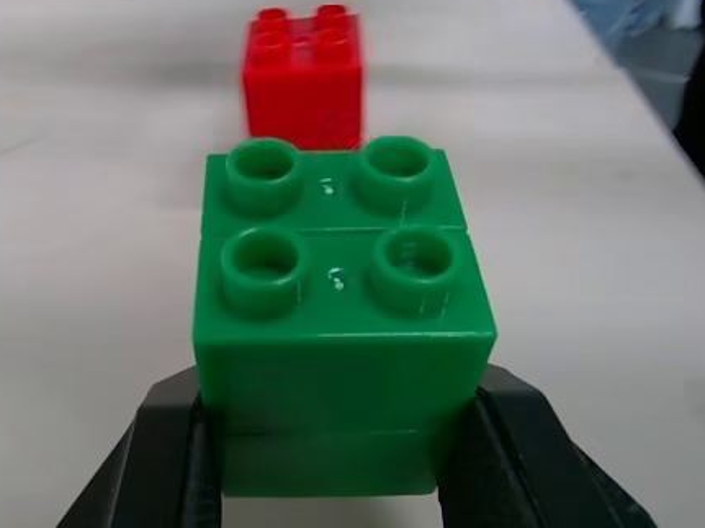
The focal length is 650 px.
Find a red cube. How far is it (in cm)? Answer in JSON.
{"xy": [301, 76], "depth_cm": 16.0}
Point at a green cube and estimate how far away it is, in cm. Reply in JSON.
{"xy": [334, 321], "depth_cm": 7.4}
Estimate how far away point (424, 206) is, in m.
0.086
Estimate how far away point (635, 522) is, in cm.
6.3
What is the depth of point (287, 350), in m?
0.073
